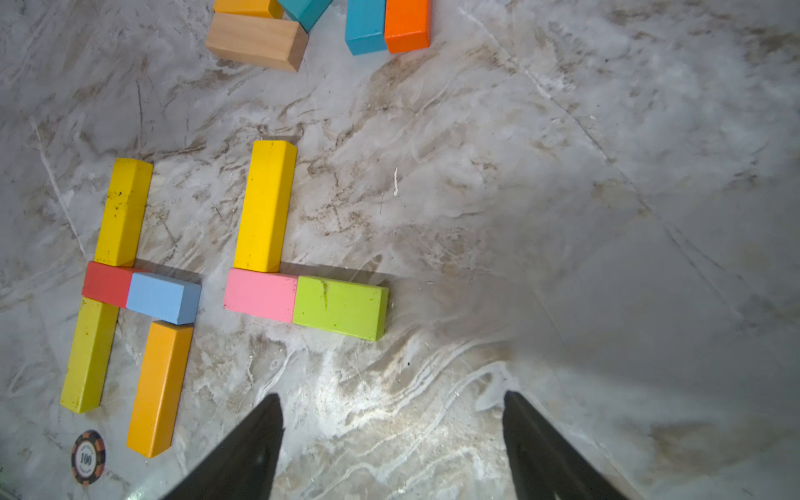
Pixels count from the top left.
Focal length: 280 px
Operator: How much should the hand move in the plane at right angles to the fingers to point right at the long yellow wooden block seen at (123, 214)?
A) 23.8 centimetres left, 0.3 centimetres up B) 23.8 centimetres right, 0.3 centimetres up
Robot: A
Operator: Lateral offset direction of the green block seen at (334, 306) relative to the TCP: left or right?
A) left B) right
Robot: A
Operator: how far left-right is the pink block seen at (259, 294) relative to the hand
A) 9.5 centimetres right B) 9.5 centimetres left
Robot: B
Operator: If the gripper moves 10 centimetres in the direction it points, is it still short of the long yellow wooden block seen at (123, 214), or not?
A) No B) Yes
Robot: B
